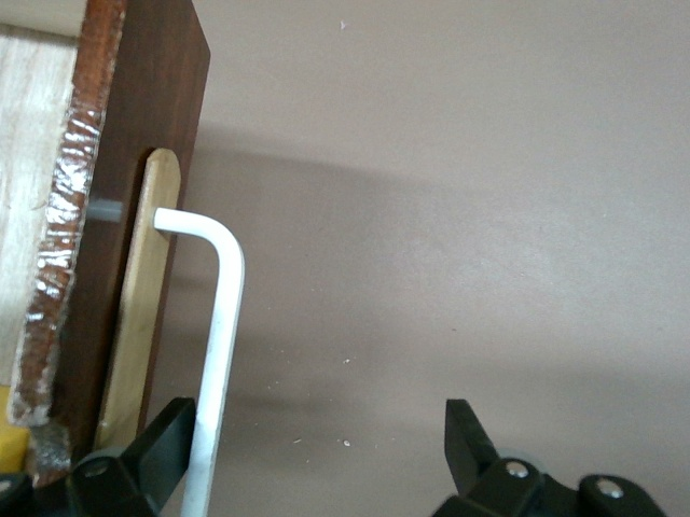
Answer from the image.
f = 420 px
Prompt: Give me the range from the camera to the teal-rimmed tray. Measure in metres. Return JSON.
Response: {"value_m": null}

